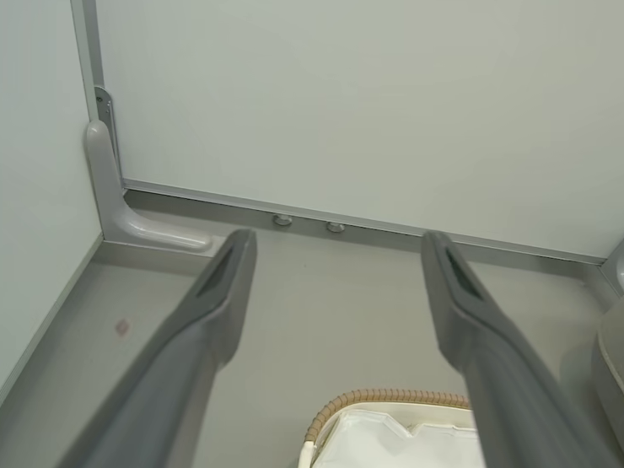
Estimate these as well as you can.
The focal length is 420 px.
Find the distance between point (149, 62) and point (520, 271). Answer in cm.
around 78.6 centimetres

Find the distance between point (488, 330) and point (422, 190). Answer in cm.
around 65.8 centimetres

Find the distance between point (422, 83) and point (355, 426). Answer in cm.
around 46.2 centimetres

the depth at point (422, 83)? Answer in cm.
around 58.2 centimetres

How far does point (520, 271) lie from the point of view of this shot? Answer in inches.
around 33.0 inches

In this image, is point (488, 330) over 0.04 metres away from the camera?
yes

